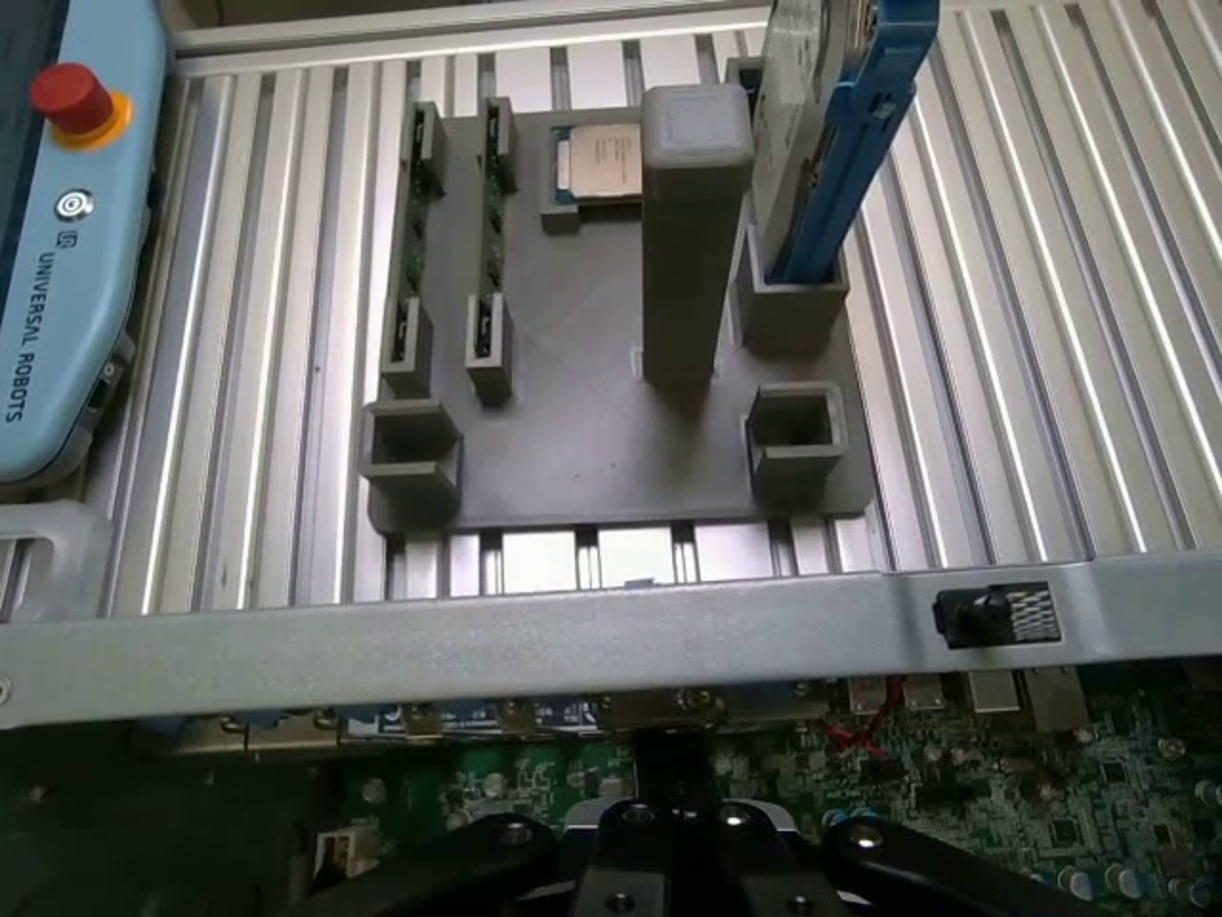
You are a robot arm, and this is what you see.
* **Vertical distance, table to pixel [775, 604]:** 17.5 cm
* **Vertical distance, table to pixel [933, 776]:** 2.5 cm
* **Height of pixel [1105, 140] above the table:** 0.0 cm
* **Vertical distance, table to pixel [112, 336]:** 3.0 cm
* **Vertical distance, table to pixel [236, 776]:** 8.2 cm
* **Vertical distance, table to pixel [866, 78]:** 14.2 cm
